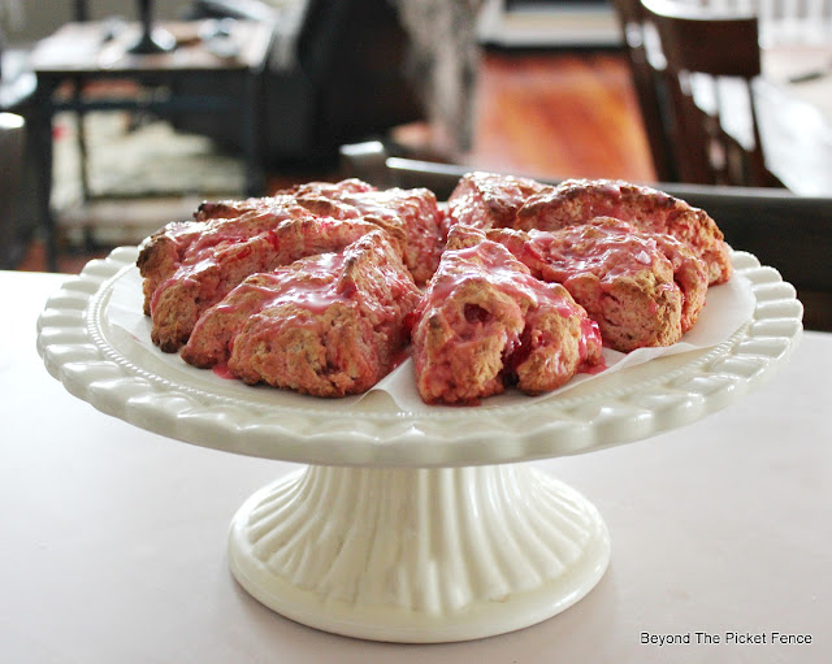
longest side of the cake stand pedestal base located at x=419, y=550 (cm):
14.9
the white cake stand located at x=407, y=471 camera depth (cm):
67.6
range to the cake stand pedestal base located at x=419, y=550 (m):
0.674
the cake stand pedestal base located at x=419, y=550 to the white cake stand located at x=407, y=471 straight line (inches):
1.2
